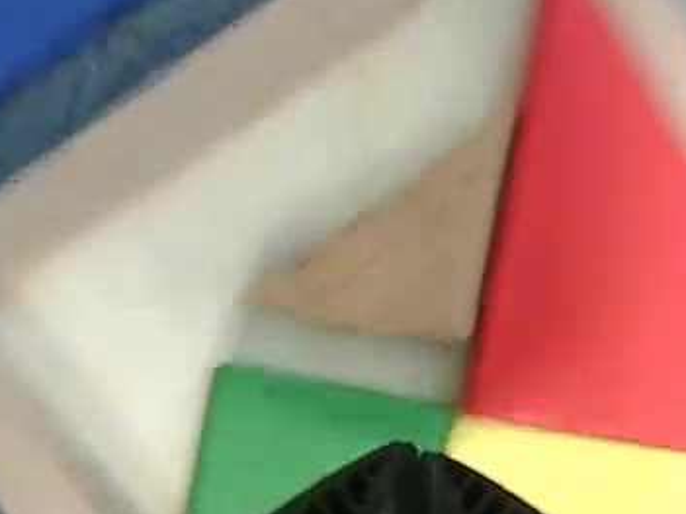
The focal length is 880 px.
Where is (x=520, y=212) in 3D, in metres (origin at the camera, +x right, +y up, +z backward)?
(0.026, 0.007, -0.128)

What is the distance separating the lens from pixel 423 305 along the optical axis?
0.426 ft

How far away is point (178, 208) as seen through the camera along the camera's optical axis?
13.5 centimetres

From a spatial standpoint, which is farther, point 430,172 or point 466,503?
point 430,172

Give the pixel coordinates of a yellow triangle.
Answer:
[665, 509]

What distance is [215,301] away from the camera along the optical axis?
13.7cm

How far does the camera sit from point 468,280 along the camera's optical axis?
12.9 centimetres

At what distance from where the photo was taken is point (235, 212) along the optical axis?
0.135 meters

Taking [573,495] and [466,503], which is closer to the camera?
[466,503]

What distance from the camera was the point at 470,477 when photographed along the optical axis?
11.0cm

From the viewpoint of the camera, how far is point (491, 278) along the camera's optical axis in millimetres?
129

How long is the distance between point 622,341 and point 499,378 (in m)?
0.020

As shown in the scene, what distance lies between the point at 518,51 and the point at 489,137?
0.57 inches

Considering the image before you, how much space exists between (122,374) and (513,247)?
0.061 metres

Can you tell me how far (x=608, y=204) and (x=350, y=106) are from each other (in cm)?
4.1

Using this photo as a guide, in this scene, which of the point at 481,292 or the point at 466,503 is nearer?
the point at 466,503

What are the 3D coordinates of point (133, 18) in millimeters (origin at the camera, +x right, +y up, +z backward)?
(-30, 34, -135)

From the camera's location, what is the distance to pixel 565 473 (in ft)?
0.429

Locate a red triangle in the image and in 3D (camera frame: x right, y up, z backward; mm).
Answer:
(630, 286), at (43, -4, -128)
